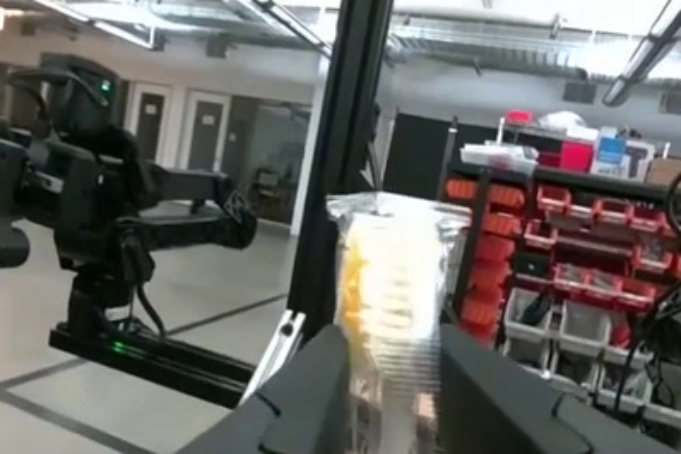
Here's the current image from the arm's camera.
For the TCP to aim directly at the wrapper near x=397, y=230, the required in-plane correction is 0.2 centimeters to the right and 2.1 centimeters up.
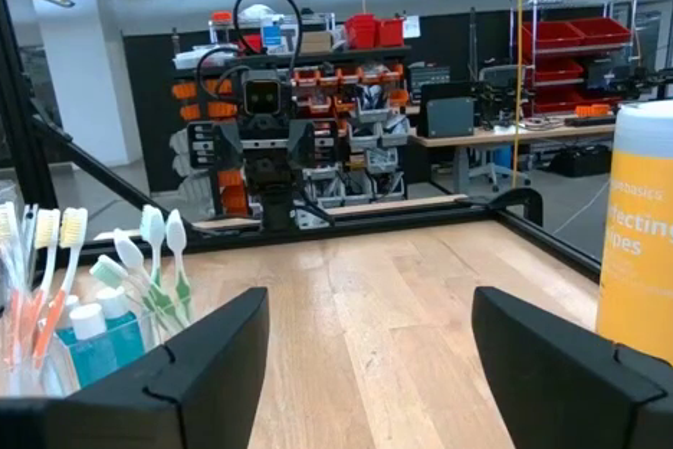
For the TCP to aim directly at the white cap near x=88, y=323, the required in-plane correction is 19.0 centimeters to the left and 13.6 centimeters down.
